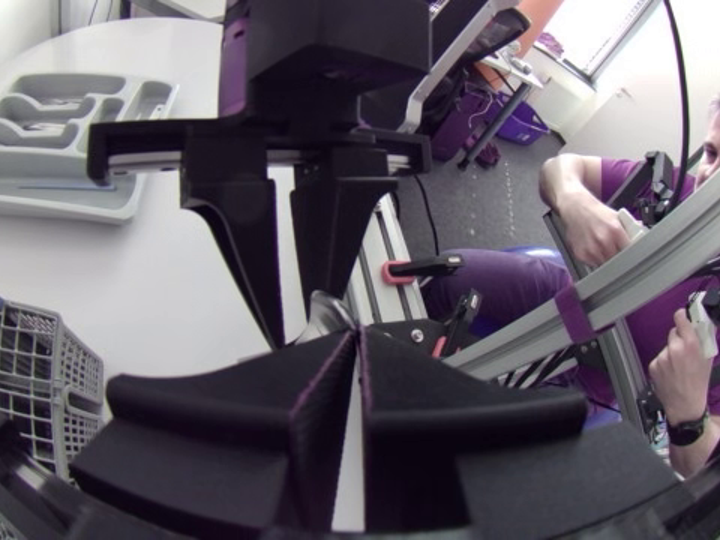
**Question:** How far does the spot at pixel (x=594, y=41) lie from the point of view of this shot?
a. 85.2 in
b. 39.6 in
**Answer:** a

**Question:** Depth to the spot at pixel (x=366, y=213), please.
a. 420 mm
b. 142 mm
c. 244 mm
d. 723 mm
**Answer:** b

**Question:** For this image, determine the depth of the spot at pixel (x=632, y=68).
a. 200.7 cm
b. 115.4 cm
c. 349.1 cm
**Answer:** a

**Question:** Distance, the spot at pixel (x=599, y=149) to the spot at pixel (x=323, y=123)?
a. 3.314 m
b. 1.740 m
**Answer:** a

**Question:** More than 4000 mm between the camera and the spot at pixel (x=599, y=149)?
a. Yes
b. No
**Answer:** b

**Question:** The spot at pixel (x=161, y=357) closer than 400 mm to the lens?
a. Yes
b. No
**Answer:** a

